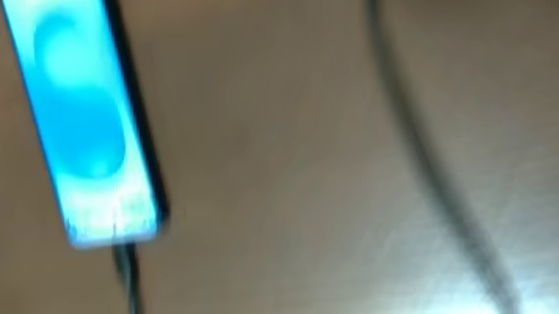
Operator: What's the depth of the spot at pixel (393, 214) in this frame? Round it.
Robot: Approximately 9 inches.
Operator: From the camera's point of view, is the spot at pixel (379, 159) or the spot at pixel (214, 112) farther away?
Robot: the spot at pixel (214, 112)
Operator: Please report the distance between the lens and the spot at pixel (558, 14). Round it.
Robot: About 8 inches.
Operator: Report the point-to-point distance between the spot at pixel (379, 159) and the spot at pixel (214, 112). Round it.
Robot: ~3 inches
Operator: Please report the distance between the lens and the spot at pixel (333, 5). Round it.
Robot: I'd estimate 9 inches.
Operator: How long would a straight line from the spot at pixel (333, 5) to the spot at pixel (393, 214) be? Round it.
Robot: approx 4 inches
